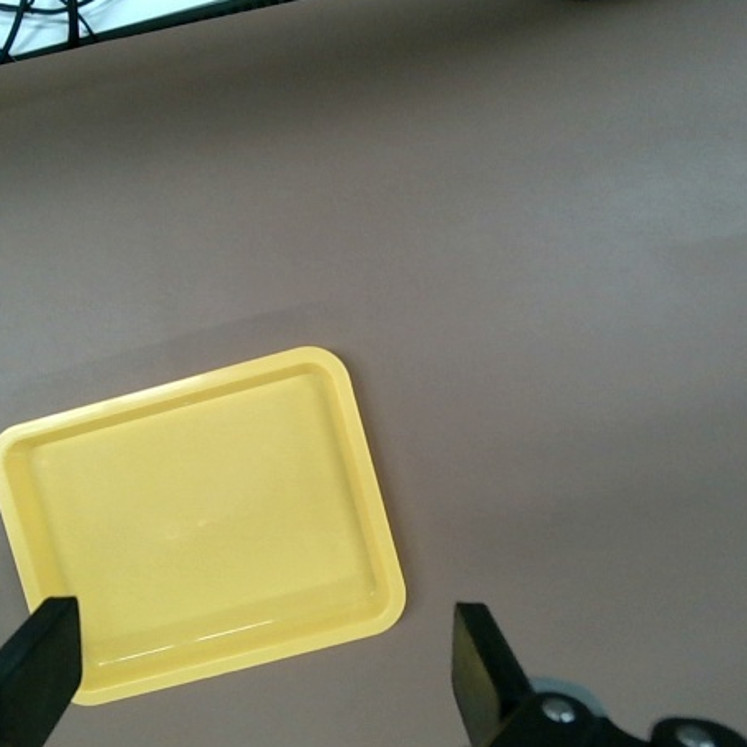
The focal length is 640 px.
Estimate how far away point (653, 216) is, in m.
0.58
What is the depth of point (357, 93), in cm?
58.1
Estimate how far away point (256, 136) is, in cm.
58.4
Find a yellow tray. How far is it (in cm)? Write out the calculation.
Location: (368, 480)
Opposite edges: (20, 576), (377, 480)
Size in the image = √((377 - 20)² + (576 - 480)²) = 370 px
True size ≈ 33.4 cm
Distance = focal length · true size / size in the image = 640 · 33.4 / 370 = 57.8 cm
